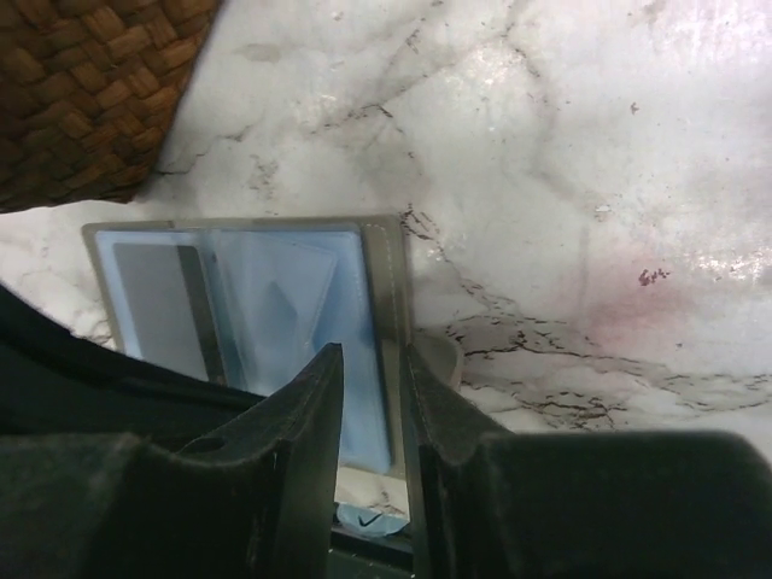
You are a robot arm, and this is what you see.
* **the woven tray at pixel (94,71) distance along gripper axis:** 2 in
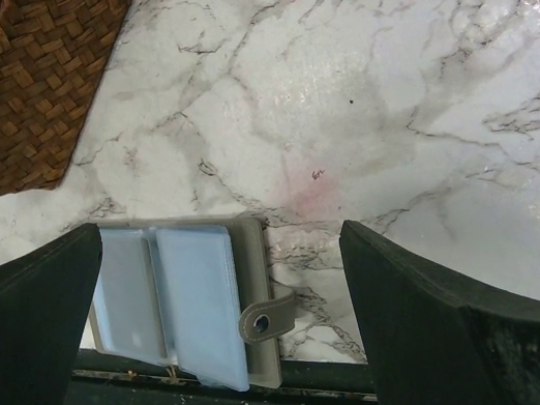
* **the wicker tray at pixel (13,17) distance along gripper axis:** 4 in
